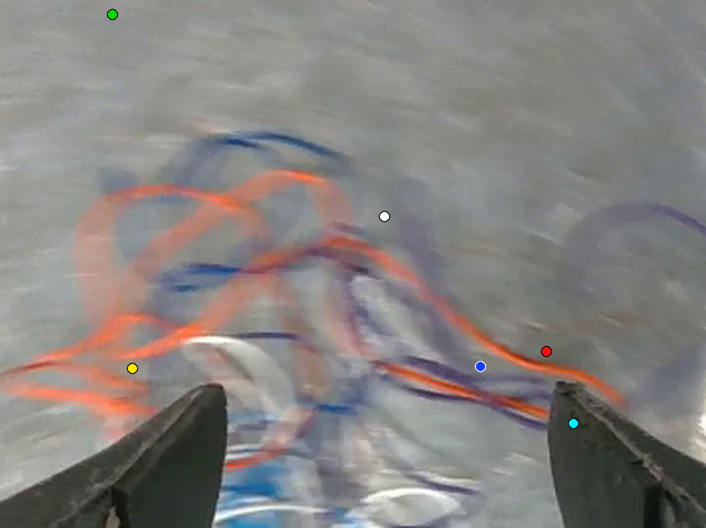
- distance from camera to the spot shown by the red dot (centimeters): 22.6
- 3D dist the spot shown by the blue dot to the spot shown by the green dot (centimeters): 17.7
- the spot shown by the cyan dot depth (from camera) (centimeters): 12.7
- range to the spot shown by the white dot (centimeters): 24.3
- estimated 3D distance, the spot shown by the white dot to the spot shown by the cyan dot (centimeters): 12.6
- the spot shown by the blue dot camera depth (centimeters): 23.3
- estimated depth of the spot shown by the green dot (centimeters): 27.8
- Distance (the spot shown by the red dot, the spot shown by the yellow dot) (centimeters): 14.8
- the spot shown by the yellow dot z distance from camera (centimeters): 27.8
